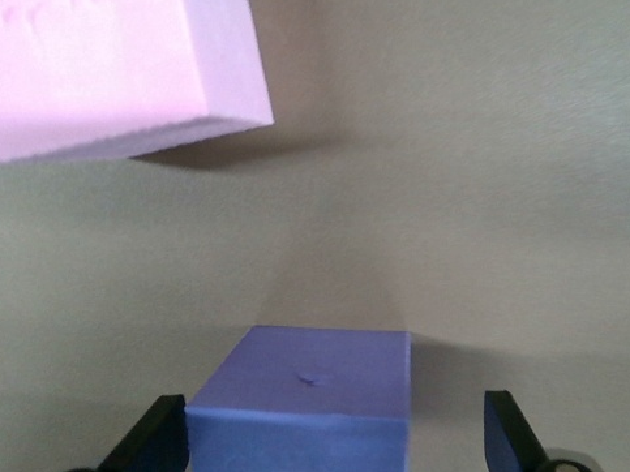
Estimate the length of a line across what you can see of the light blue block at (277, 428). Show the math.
Real size ≈ 5.6 cm
Endpoints: (188, 428), (407, 428)
Size in pixels = 407 − 188 = 219 px
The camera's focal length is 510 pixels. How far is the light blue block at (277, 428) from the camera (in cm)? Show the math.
Distance from the camera = focal length × real size / size in pixels = 510 × 5.6 / 219 = 13.0 cm
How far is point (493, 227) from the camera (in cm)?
17.6
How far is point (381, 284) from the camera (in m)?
0.183
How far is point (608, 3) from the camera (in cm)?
16.1
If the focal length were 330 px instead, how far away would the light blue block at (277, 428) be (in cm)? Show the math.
Distance from the camera = focal length × real size / size in pixels = 330 × 5.6 / 219 = 8.4 cm
